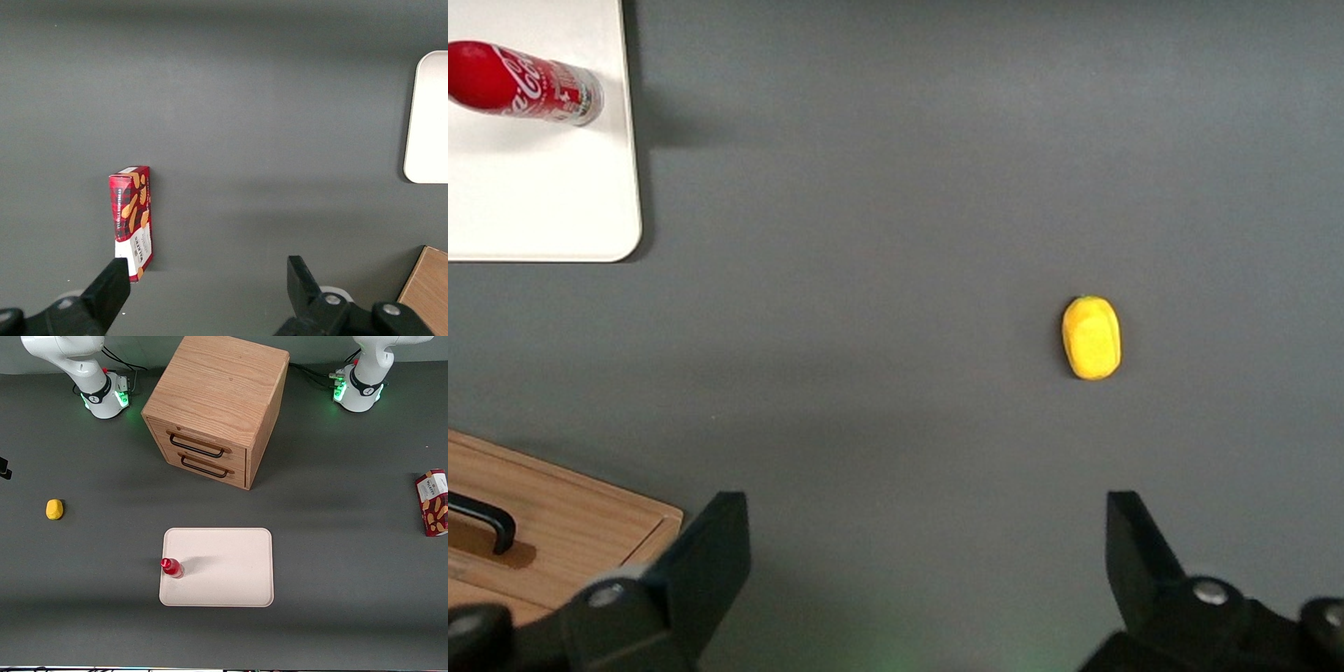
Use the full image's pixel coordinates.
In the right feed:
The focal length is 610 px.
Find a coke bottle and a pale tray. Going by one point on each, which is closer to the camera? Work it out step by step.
Coke bottle: at (519, 84), depth ≈ 44.9 cm
Pale tray: at (542, 183), depth ≈ 56.1 cm
Comparison: 44.9 < 56.1
Closer to the camera: coke bottle
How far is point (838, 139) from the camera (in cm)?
55.5
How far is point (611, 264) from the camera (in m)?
0.576
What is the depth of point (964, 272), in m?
0.578
